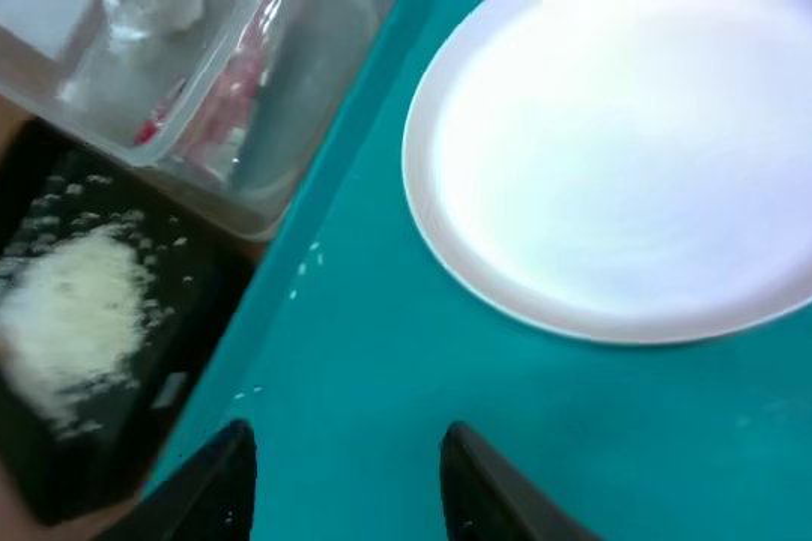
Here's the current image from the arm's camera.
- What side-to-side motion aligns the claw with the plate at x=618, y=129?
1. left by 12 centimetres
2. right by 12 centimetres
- 2
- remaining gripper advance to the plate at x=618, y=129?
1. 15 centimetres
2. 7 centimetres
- 1
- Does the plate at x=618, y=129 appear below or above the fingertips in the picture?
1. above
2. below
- 1
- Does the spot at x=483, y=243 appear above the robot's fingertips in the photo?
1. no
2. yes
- 2
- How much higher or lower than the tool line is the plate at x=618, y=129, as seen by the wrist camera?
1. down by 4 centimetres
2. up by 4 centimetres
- 2
